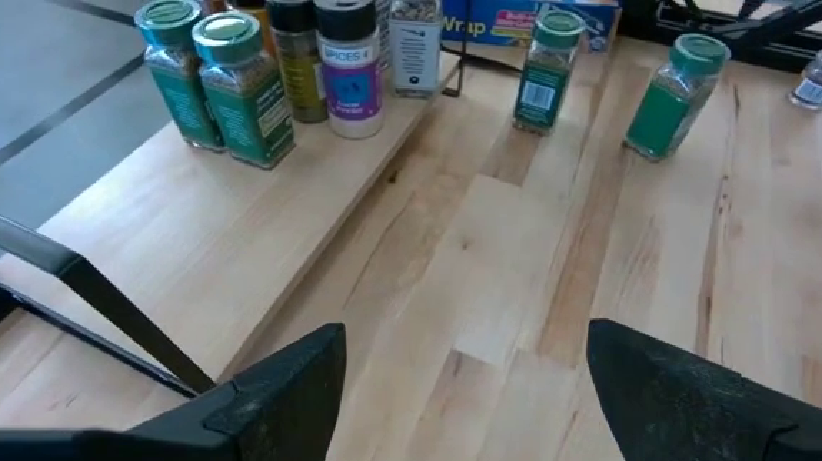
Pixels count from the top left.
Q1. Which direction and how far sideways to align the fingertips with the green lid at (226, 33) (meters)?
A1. Left 0.139 m.

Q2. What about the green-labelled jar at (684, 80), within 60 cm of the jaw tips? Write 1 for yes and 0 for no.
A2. 1

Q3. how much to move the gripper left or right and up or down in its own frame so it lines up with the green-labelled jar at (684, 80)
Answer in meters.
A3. Right 0.215 m / up 0.067 m.

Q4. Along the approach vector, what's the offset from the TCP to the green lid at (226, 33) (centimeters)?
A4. 24.1 cm.

